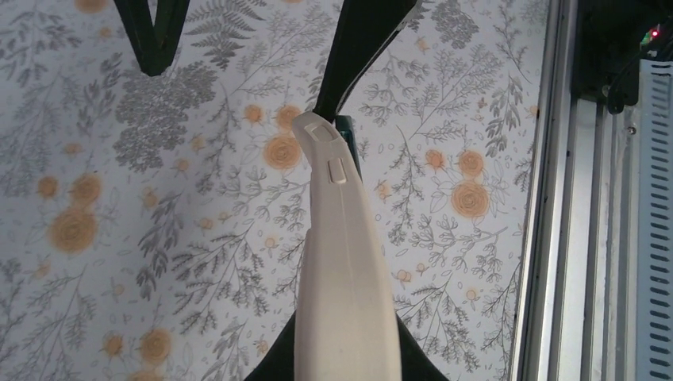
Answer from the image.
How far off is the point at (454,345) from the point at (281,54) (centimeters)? roughly 35.8 centimeters
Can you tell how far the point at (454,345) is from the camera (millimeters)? roughly 321 millimeters
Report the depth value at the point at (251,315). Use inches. roughly 12.7 inches
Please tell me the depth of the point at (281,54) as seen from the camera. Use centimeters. roughly 39.7 centimeters
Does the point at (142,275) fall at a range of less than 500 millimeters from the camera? yes
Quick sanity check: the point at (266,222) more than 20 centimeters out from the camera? yes
